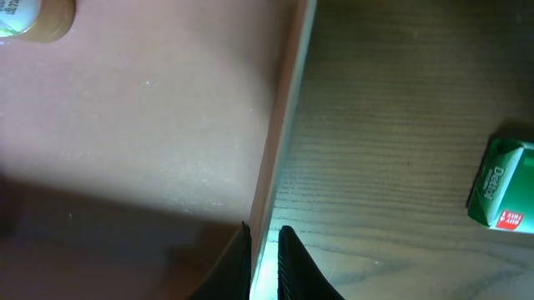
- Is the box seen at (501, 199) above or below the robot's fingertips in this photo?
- The box seen at (501, 199) appears above the robot's fingertips in the photo.
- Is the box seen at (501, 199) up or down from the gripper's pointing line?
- It's down.
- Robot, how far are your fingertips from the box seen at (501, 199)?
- Around 0.159 meters, I'd say.
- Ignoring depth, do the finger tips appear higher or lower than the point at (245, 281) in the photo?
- In the photo, the finger tips appear higher than the point at (245, 281).
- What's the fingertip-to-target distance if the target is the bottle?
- I estimate 0.163 meters.
